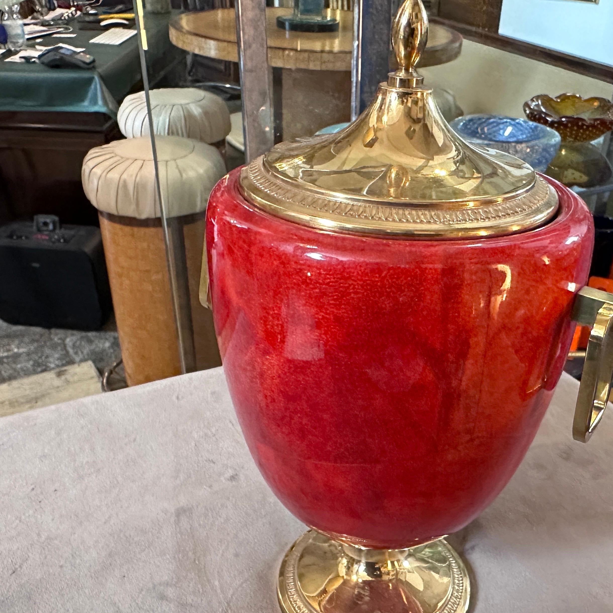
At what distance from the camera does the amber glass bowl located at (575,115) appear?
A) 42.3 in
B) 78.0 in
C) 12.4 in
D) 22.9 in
B
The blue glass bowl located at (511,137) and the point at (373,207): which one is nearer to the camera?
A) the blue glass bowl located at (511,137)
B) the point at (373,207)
B
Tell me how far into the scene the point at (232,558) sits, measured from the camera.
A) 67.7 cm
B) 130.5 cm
B
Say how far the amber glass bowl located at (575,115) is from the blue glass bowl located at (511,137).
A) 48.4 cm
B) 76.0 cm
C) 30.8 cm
C
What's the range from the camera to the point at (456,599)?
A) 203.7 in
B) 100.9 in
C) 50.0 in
C
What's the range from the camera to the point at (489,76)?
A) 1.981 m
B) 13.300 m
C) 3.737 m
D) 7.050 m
A
